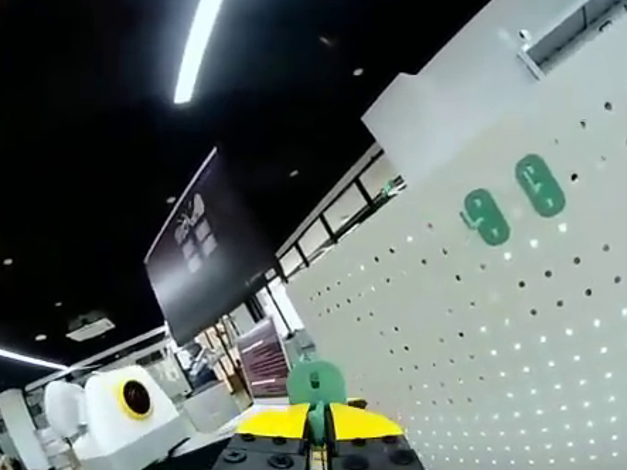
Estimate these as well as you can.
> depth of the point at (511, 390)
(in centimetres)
21 cm
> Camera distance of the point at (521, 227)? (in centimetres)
18 cm
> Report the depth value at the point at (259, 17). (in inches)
67 in
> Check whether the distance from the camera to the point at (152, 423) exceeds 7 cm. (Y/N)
Y
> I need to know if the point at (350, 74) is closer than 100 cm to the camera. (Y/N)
N
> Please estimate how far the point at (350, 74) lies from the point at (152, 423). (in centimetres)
294 cm
